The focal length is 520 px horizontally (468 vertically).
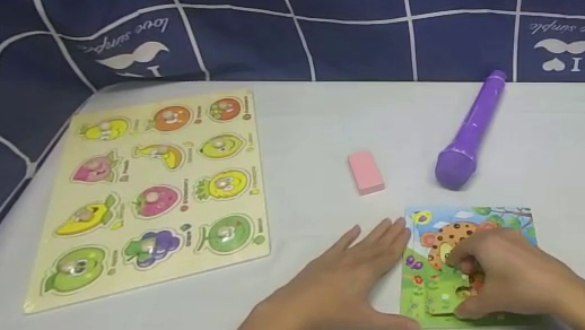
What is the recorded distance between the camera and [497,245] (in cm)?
45.6

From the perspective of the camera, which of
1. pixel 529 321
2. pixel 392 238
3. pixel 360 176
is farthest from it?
pixel 360 176

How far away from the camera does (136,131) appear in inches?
30.33

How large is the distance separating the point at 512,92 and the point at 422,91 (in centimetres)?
14.4

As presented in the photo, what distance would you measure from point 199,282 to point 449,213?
10.62 inches

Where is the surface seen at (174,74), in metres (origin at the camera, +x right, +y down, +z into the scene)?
(-0.161, -0.146, 0.814)

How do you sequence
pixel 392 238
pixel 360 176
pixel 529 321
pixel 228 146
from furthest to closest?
pixel 228 146 → pixel 360 176 → pixel 392 238 → pixel 529 321

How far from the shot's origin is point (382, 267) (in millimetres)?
548

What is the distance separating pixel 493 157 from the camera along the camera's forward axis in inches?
25.44

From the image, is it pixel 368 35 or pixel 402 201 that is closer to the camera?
pixel 402 201

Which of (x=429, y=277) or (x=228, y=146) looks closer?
(x=429, y=277)

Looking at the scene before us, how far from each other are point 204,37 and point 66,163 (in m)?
0.240

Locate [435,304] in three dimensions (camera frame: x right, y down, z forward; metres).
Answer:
(0.139, 0.153, 0.525)

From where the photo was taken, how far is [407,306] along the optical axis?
0.544 meters

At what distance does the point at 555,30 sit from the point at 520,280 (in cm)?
41.2

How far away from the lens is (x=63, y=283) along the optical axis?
637mm

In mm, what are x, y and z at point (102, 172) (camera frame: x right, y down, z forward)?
(-214, 4, 730)

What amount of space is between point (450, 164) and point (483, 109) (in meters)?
0.114

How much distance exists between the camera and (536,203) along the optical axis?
0.588 meters

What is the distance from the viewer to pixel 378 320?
1.694 feet

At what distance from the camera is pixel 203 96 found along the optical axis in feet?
2.647

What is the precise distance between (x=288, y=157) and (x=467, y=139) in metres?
0.228
